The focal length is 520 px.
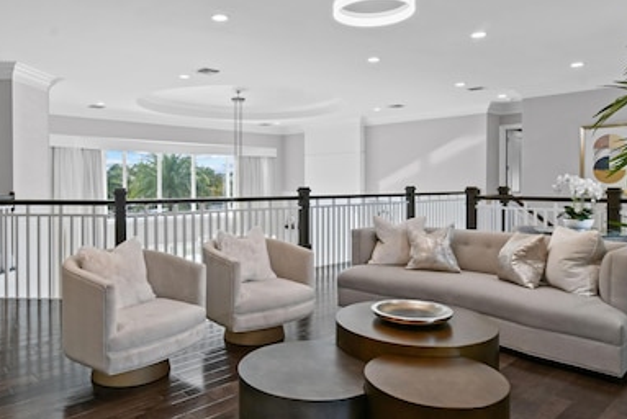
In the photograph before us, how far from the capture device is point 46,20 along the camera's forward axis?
182 inches

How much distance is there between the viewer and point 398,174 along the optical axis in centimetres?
1142

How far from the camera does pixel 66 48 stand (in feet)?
18.2

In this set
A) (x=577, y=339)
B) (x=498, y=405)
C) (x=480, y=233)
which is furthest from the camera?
(x=480, y=233)

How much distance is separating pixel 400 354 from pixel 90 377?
1.79 metres

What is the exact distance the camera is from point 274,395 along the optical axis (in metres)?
2.10

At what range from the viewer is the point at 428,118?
10.9 m

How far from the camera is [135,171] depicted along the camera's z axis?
11099 mm

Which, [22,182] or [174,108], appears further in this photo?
[174,108]

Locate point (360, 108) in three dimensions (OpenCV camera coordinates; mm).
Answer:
(917, -2015, 10384)

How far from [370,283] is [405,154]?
7.41m

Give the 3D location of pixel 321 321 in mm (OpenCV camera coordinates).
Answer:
(55, 922, 4306)

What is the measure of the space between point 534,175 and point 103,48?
22.6ft

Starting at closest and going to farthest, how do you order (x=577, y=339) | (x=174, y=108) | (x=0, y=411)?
(x=0, y=411) → (x=577, y=339) → (x=174, y=108)

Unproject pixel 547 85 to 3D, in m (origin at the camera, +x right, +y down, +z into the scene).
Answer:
(3.57, -1.91, 8.21)

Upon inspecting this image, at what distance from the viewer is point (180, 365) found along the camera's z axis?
3197 mm

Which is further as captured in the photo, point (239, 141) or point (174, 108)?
point (239, 141)

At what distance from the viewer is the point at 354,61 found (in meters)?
6.53

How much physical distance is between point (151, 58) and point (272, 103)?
4975 millimetres

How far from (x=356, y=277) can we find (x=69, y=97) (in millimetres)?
6446

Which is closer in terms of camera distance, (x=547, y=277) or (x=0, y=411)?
(x=0, y=411)

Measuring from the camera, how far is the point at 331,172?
12.4 meters

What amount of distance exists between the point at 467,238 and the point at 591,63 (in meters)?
3.92
